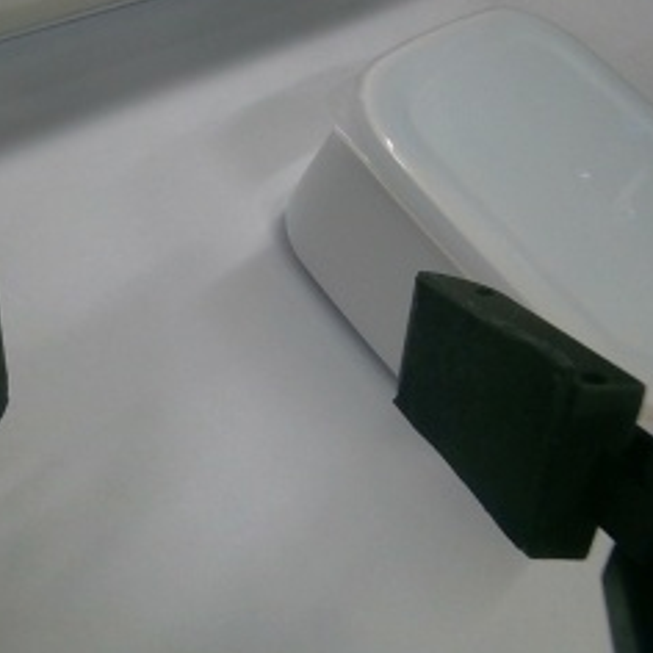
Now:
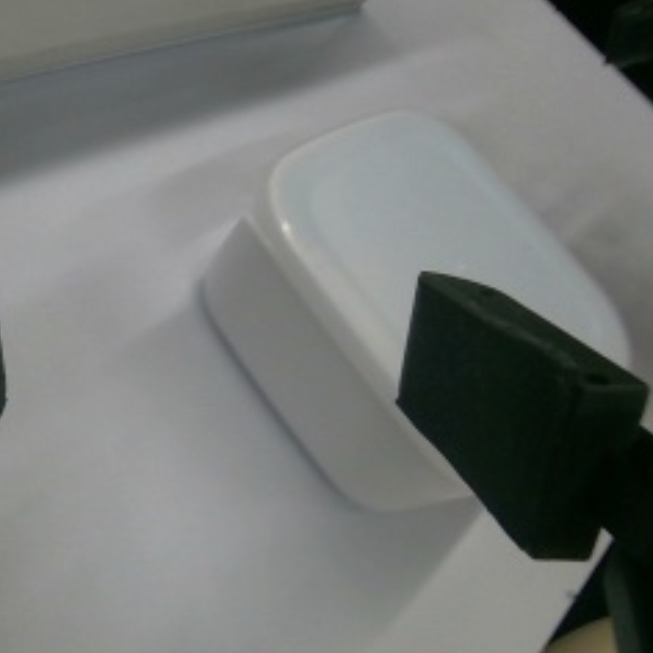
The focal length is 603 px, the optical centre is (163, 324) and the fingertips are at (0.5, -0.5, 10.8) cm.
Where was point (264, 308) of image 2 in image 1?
[359, 237]
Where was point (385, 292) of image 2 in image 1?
[509, 210]
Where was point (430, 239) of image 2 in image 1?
[551, 150]
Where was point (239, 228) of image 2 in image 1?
[323, 152]
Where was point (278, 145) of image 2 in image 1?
[355, 66]
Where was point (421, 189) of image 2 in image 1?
[534, 95]
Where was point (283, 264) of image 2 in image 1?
[385, 181]
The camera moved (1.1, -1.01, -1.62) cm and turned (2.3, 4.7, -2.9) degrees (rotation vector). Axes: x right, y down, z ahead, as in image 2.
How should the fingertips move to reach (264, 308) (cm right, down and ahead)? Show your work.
In image 1: (359, 237)
Lens distortion: small
Without the rotation = (359, 237) rotated by (-2.3, -4.7, 2.9) degrees = (308, 272)
Shift in x = 308 - 264 = 44 px
Pixels from centre = 308 - 163 = 145 px
Depth = (focal length * move right - pixels from centre * move ahead) / shift = (603 * 1.1 - 145 * (-1.62)) / 44 = (663.3 - (-234.9)) / 44 = 898.2 / 44 = 20.4 cm
Right of the camera = (x - centre x) * depth / focal length = (264 - 163) * 20.4 / 603 = 3.4 cm
Down from the camera = (y - centre y) * depth / focal length = (308 - 324) * 20.4 / 603 = -0.5 cm
From the fingertips = (right, down, depth) - fingertips = (3.4, -0.5, 20.4) - (0.5, -0.5, 10.8) = (2.9, 0.0, 9.6) cm
Is that point where the fingertips would close? no
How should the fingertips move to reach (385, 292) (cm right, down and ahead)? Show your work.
In image 1: (509, 210)
Lens distortion: small
Without the rotation = (509, 210) rotated by (-2.3, -4.7, 2.9) degrees = (449, 255)
Shift in x = 449 - 385 = 64 px
Pixels from centre = 449 - 163 = 286 px
Depth = (focal length * move right - pixels from centre * move ahead) / shift = (603 * 1.1 - 286 * (-1.62)) / 64 = (663.3 - (-463.32)) / 64 = 1126.62 / 64 = 17.6 cm
Right of the camera = (x - centre x) * depth / focal length = (385 - 163) * 17.6 / 603 = 6.5 cm
Down from the camera = (y - centre y) * depth / focal length = (292 - 324) * 17.6 / 603 = -0.9 cm
From the fingertips = (right, down, depth) - fingertips = (6.5, -0.9, 17.6) - (0.5, -0.5, 10.8) = (6.0, -0.4, 6.8) cm
Is that point where the fingertips would close? no
